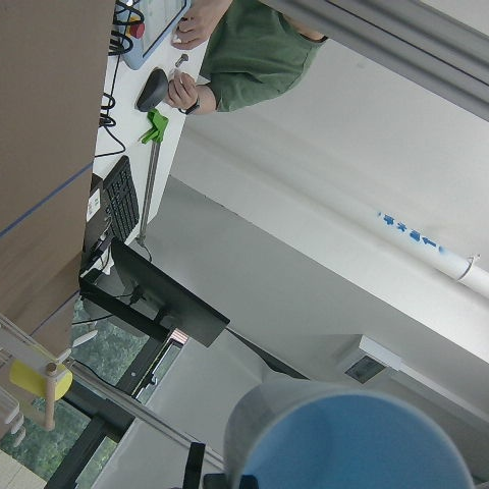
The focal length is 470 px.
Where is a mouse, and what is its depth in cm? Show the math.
Position in the image: (156, 89)
Edge pixels: (144, 111), (164, 71)
Size in pixels = sqrt((164 - 144)**2 + (111 - 71)**2) = 45 px
Physical size ~ 10.2 cm
Depth = focal length * physical size / size in pixels = 470 * 10.2 / 45 = 106.5 cm
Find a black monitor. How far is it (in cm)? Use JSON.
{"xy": [178, 308], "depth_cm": 113.9}
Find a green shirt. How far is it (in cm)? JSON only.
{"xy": [258, 58], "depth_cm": 141.2}
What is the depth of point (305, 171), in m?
2.562
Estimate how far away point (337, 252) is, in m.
2.449
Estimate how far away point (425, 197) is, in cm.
263.5
